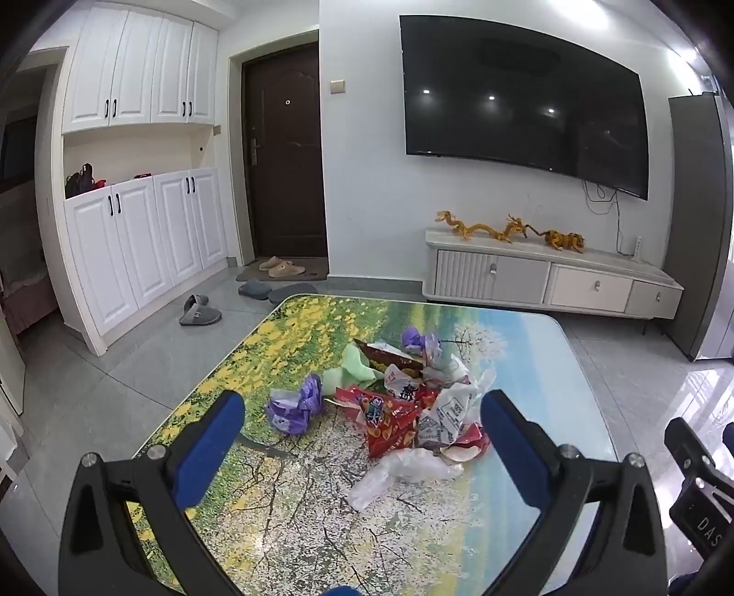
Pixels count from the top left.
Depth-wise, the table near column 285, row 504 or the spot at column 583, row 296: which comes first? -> The table near column 285, row 504.
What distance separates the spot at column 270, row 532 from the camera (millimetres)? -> Approximately 186 mm.
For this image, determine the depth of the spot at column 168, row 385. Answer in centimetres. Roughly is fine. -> Approximately 101 cm.
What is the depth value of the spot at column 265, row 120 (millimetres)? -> Approximately 1956 mm.
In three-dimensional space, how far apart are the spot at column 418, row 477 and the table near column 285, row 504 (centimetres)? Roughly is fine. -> Approximately 13 cm.
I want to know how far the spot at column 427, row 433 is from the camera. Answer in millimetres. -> Approximately 261 mm.
